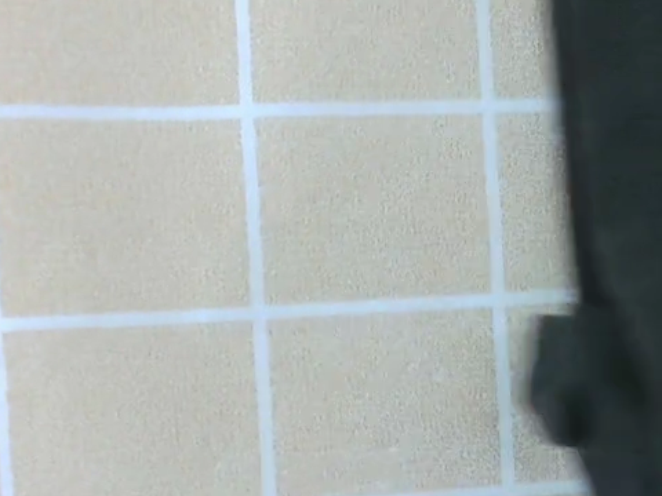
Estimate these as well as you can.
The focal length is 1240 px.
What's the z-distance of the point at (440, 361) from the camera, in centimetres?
The range from the camera to the point at (440, 361) is 24.8 cm.

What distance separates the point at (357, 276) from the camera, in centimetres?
Seen from the camera, the point at (357, 276) lies at a depth of 24.9 cm.

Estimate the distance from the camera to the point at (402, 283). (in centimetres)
The distance between the lens and the point at (402, 283) is 24.9 cm.

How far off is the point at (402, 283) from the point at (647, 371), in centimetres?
Measured in 3D, the distance from the point at (647, 371) to the point at (402, 283) is 5.2 cm.

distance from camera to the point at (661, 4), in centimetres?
The camera sees the point at (661, 4) at a depth of 24.7 cm.

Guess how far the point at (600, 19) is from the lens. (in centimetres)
The distance between the camera and the point at (600, 19) comes out to 24.8 cm.

